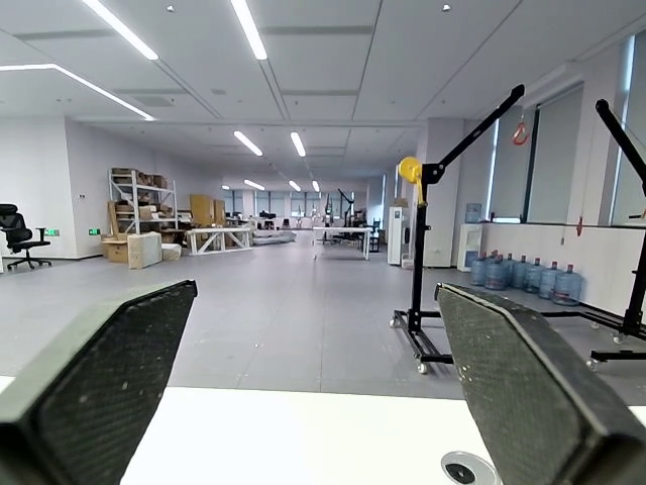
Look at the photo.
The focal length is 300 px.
Input: Estimate how far from the lens the surface at 449,328 is.
(a) 0.051m
(b) 0.090m
Output: b
Input: What's the camera depth reading for the surface at 493,348?
(a) 0.008m
(b) 0.069m
(c) 0.017m
(d) 0.034m
Output: b
Input: What's the distance to the surface at 211,440 from the camera position?
(a) 0.210m
(b) 0.120m
(c) 0.369m
(d) 0.068m
Output: c
